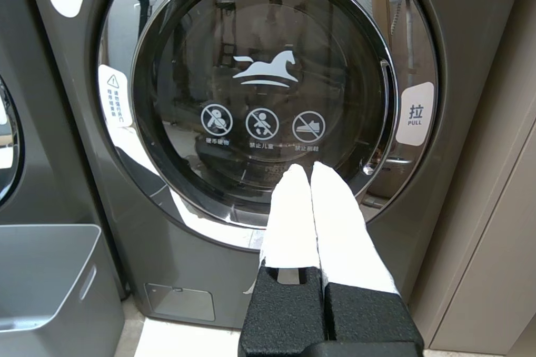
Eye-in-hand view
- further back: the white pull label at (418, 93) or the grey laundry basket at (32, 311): the grey laundry basket
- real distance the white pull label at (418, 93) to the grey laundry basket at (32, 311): 101.4 centimeters
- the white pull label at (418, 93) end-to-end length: 9.3 centimeters
